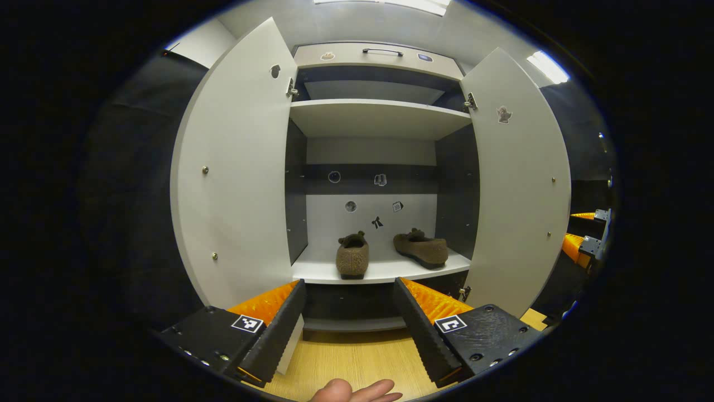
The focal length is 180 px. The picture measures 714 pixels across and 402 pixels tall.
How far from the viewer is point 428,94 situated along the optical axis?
1.655 feet

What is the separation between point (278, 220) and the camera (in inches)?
13.86

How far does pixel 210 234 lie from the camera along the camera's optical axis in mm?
143

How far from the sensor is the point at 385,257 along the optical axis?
20.99 inches

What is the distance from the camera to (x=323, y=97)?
0.567 meters

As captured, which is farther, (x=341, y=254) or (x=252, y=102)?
(x=341, y=254)

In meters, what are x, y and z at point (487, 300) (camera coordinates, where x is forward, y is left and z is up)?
(0.284, -0.327, -0.272)

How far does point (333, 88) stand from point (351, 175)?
0.374m

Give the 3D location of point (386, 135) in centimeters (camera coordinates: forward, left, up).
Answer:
(60.6, -11.5, 28.1)

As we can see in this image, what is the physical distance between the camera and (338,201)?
25.43 inches

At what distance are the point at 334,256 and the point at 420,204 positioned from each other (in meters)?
0.388

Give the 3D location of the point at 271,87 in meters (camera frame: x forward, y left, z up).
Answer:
(0.249, 0.163, 0.257)

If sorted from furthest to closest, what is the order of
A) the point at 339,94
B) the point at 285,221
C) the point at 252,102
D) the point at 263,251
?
the point at 339,94
the point at 285,221
the point at 263,251
the point at 252,102

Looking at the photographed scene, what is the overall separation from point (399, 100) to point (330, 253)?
69.9 cm

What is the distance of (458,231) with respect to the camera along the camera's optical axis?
50.4 cm

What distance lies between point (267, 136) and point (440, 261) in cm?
49.9

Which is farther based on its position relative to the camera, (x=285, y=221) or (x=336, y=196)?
(x=336, y=196)

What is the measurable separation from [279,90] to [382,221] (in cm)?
57.6

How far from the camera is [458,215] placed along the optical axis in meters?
0.515

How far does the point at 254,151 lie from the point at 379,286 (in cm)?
63.0

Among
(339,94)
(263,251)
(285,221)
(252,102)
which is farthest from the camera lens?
(339,94)

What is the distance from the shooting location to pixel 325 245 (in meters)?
0.647

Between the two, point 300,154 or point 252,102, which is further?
point 300,154
